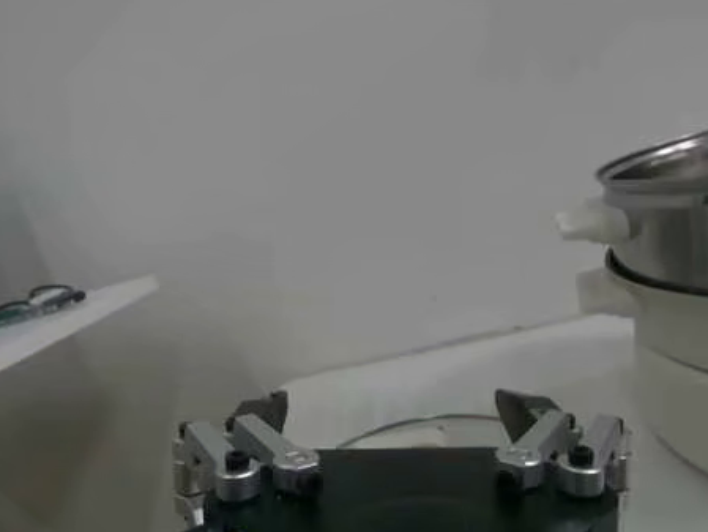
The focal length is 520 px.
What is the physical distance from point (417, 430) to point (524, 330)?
256mm

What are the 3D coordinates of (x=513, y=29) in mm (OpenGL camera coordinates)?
(196, 290, -635)

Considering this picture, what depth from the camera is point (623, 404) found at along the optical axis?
1.550ft

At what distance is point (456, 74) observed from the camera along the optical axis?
0.657 m

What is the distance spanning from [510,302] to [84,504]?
2.628ft

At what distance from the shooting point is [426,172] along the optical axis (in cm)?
68.9

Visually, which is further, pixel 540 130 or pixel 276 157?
pixel 276 157

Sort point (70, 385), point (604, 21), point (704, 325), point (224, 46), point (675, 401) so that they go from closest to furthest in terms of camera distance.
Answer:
point (704, 325) < point (675, 401) < point (604, 21) < point (224, 46) < point (70, 385)

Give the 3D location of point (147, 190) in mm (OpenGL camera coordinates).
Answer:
(-297, 108, -753)

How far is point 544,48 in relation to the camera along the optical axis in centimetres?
63.4

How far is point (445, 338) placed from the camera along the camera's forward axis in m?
0.736

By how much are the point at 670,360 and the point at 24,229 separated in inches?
33.73

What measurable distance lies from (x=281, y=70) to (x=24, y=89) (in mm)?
378

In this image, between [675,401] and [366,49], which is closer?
[675,401]

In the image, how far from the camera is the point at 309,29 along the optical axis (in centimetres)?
67.2

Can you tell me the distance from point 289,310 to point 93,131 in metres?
0.375

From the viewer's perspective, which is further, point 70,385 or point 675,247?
point 70,385

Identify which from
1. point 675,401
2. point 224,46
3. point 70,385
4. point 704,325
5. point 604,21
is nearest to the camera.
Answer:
point 704,325

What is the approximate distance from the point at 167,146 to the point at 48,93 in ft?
0.619

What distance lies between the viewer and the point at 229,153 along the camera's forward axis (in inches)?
28.47

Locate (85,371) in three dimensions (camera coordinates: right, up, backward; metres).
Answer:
(-0.432, -0.170, -0.837)

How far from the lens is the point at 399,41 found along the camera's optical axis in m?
0.659

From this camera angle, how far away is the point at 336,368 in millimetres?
773
